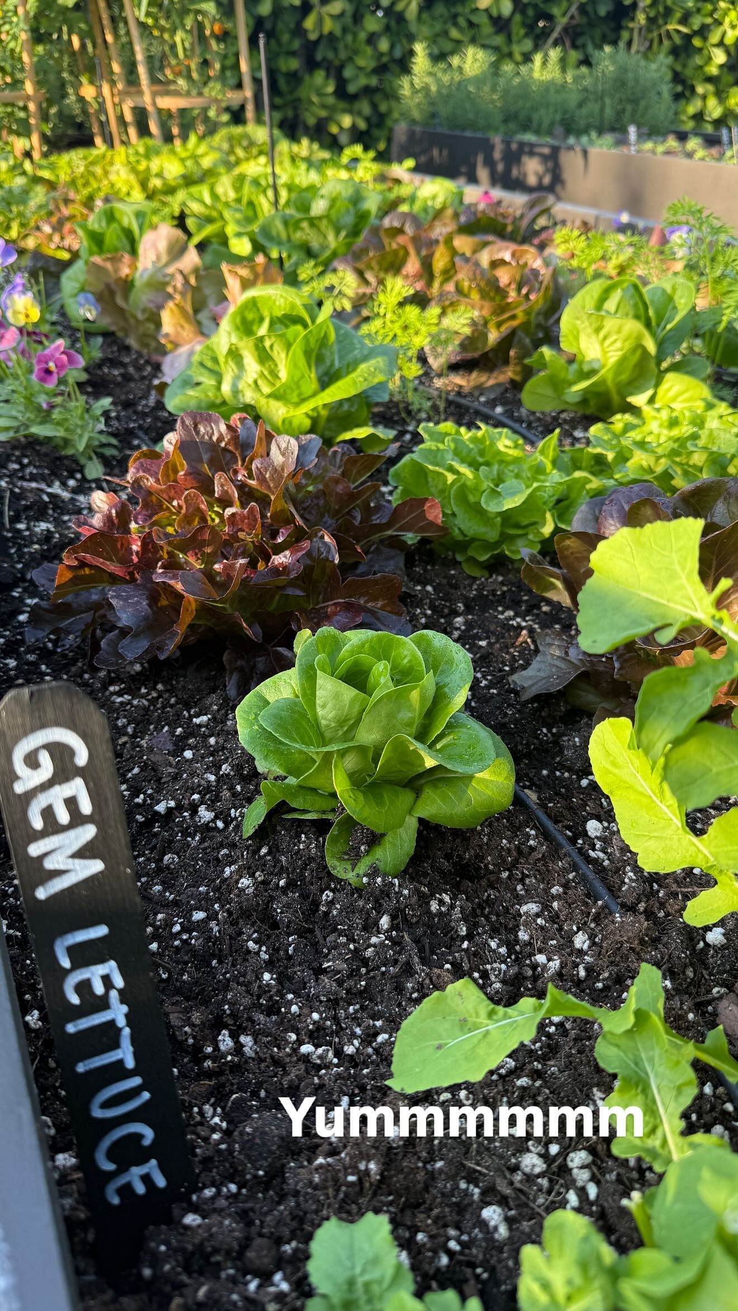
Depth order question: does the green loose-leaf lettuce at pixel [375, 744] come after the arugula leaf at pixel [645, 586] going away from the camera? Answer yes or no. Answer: Yes.
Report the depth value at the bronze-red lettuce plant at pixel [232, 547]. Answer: 839 millimeters.
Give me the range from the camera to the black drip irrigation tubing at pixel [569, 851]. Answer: 728 millimeters.
